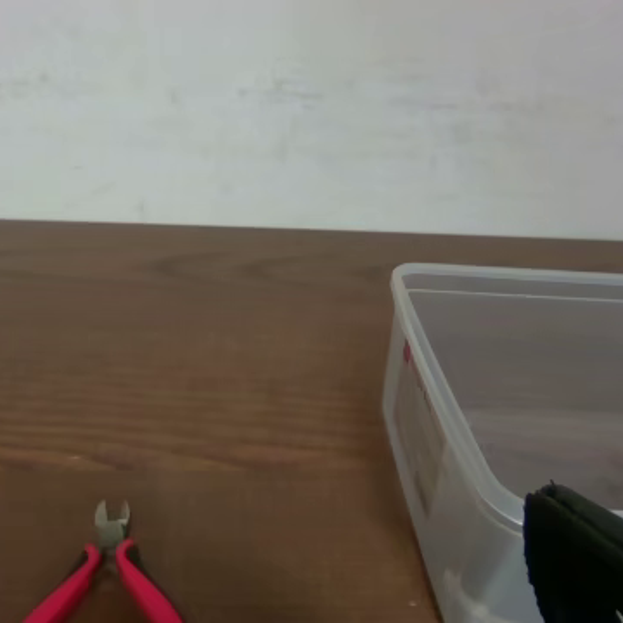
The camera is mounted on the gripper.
To line up with the pliers near (113, 545), the gripper must shift left.
Moving straight along its axis, the tool tip reaches the level of the pliers near (113, 545) after 12.3 cm.
In the camera picture, the jaws need to travel toward the pliers near (113, 545) by going down.
